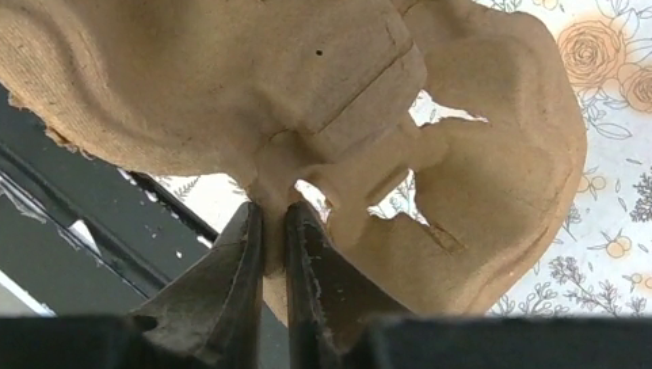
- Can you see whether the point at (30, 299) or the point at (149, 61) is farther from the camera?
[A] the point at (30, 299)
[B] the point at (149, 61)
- A
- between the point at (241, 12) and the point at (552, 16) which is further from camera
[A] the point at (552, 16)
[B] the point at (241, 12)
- A
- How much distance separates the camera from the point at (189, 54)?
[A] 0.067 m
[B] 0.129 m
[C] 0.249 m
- B
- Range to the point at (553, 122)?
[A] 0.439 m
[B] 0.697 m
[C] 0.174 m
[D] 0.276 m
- C
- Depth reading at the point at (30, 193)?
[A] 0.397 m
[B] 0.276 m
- A
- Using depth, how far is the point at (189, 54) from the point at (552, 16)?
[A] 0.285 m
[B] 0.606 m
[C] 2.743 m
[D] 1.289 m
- A
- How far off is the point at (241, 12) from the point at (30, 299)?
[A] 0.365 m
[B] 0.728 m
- A
